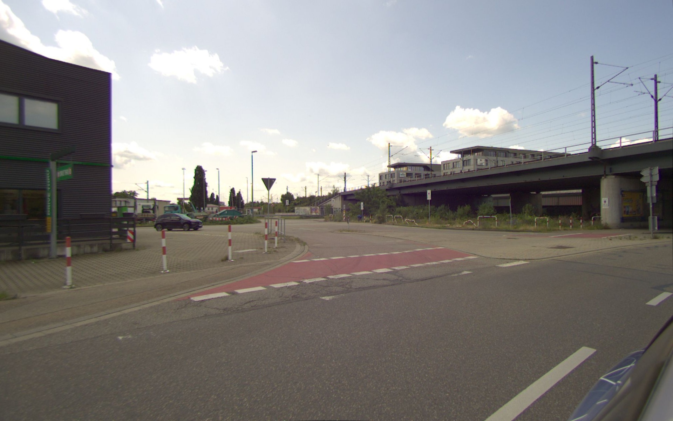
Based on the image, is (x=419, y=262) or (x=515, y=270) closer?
(x=515, y=270)

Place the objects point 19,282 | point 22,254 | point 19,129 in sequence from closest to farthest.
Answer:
point 19,282, point 22,254, point 19,129

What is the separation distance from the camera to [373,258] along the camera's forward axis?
10599 mm

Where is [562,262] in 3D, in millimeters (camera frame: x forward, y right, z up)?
(9811, 6492, -1534)

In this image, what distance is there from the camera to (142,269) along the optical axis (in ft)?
30.4

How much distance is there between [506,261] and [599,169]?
3209cm

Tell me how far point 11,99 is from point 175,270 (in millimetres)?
10593

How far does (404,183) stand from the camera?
220 ft

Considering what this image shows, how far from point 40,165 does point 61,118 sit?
6.52 feet

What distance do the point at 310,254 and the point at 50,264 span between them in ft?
25.3

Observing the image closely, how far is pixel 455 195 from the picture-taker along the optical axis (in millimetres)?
78755

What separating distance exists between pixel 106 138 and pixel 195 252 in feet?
24.2

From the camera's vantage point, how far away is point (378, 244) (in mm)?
15472

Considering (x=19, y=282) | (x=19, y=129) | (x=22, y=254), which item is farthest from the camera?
(x=19, y=129)

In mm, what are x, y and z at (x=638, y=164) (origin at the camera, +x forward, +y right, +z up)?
(30466, 26846, 3552)

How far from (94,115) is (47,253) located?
6393 mm

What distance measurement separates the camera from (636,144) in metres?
28.9

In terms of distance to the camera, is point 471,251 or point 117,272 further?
point 471,251

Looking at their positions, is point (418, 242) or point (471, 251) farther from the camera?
point (418, 242)

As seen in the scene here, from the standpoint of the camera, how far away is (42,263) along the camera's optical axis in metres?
10.4

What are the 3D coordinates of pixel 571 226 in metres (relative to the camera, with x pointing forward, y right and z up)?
(29.58, 20.36, -1.61)

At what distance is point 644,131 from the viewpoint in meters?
28.3

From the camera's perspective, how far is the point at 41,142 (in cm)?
1358
